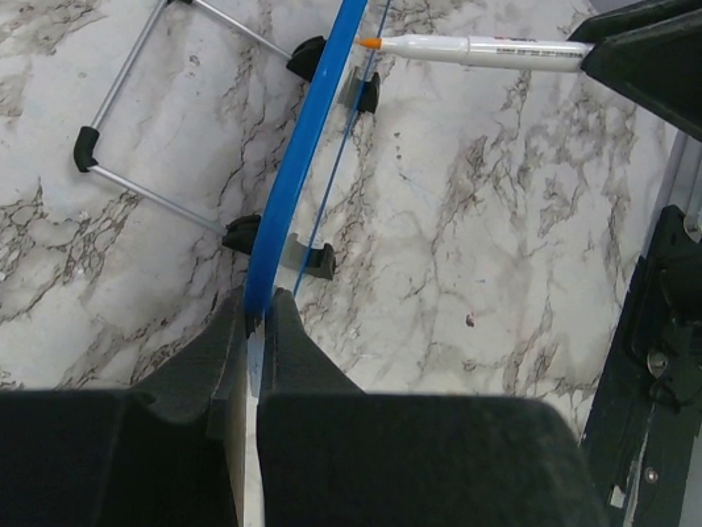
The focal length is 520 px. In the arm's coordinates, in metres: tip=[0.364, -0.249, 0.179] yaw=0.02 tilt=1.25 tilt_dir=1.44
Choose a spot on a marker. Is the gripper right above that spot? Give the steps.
Marker: pixel (515, 53)
Going straight down, the gripper lands at: (155, 359)
Gap right in the picture ~ 0.076 m
Gap up in the picture ~ 0.084 m
Picture right, in the arm's axes = (cos(yaw), sin(yaw)) = (cos(0.02), sin(0.02)) = (1.000, 0.020)
Picture up, in the arm's axes = (-sin(yaw), cos(yaw)) = (-0.020, 1.000)
Move = gap right * picture right + gap up * picture up = 0.076 * (1.000, 0.020) + 0.084 * (-0.020, 1.000) = (0.074, 0.086) m
New position = tip + move = (0.364, -0.249) + (0.074, 0.086) = (0.438, -0.163) m
Length of the move = sqrt(0.074**2 + 0.086**2) = 0.113 m
Lined up (within 0.02 m)? 0.113 >= 0.02, so no
